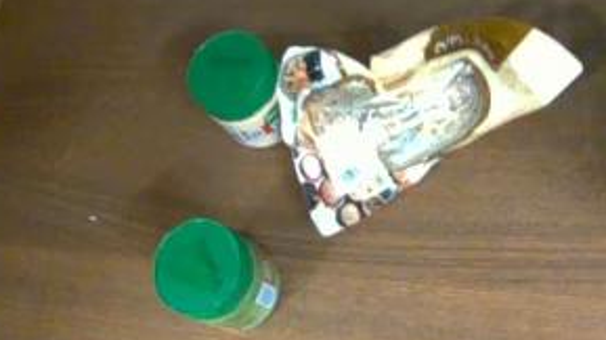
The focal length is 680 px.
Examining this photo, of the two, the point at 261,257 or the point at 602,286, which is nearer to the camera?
the point at 602,286

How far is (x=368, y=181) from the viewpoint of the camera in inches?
20.19

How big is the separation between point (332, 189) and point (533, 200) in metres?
0.144

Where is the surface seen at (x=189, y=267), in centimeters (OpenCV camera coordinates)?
(-7.7, 6.5, 46.1)

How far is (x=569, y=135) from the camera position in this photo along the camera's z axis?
0.495 meters

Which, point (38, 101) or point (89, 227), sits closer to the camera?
point (89, 227)

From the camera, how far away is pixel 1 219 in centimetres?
63.7

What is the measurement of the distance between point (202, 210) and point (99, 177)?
114 mm

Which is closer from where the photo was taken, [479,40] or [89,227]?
[479,40]

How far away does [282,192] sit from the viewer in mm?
553

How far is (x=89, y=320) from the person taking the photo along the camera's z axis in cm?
57.2

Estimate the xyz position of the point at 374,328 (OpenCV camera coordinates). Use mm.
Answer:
(50, 112, 494)

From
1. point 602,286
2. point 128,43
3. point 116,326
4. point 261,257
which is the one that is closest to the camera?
point 602,286

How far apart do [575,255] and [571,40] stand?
16.3 centimetres

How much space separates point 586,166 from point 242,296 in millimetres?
255

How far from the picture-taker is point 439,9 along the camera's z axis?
562mm

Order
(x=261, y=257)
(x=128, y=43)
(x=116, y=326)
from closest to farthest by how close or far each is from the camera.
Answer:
(x=261, y=257) → (x=116, y=326) → (x=128, y=43)

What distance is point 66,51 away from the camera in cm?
68.3

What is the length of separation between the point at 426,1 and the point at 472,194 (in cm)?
17.3

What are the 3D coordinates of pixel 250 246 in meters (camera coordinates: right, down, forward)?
(-0.038, 0.054, 0.485)

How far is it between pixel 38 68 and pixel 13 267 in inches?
8.18

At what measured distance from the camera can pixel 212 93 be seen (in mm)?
508

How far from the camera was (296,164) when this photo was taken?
0.514 m
